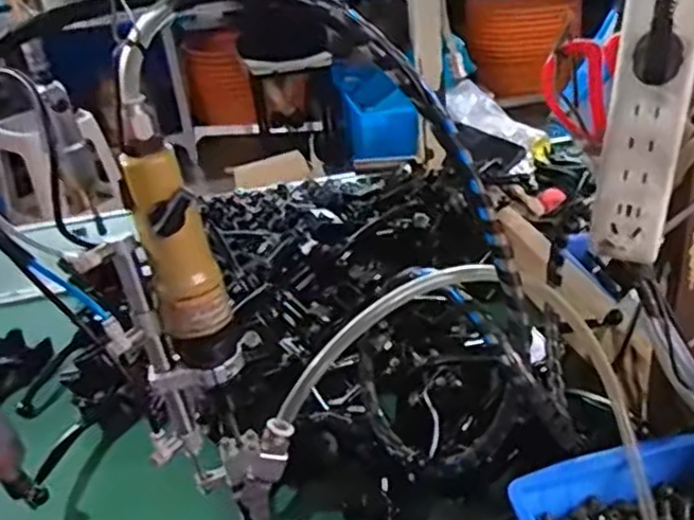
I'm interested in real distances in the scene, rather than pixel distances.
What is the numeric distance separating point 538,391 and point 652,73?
0.237m

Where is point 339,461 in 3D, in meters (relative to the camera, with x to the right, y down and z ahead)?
(-0.006, 0.194, 0.712)

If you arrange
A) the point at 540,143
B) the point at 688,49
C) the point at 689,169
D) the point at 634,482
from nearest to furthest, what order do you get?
the point at 688,49 < the point at 689,169 < the point at 634,482 < the point at 540,143

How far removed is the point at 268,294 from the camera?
0.921m

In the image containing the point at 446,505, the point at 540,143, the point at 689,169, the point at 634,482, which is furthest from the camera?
the point at 540,143

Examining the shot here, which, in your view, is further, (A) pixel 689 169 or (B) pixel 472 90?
(B) pixel 472 90

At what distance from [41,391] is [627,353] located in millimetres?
658

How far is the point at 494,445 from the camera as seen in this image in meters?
0.560

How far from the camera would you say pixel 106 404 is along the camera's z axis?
0.848 meters

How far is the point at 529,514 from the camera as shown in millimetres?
556

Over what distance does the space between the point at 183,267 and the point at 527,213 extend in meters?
0.731

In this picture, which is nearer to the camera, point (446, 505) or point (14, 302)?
point (446, 505)

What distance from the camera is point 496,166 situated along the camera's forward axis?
109.6 cm

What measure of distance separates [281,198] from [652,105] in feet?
2.749

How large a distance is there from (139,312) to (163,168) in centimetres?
9.4

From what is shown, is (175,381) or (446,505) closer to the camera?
(175,381)

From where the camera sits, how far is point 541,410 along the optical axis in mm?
539

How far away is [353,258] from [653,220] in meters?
0.542

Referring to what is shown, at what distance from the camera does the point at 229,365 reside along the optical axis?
487 mm

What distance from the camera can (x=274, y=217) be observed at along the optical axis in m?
1.193

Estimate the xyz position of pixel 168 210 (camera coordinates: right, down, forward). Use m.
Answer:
(-0.098, -0.028, 0.430)

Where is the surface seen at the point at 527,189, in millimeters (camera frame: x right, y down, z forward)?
(271, -107, 1084)

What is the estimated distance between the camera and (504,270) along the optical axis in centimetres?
51.8
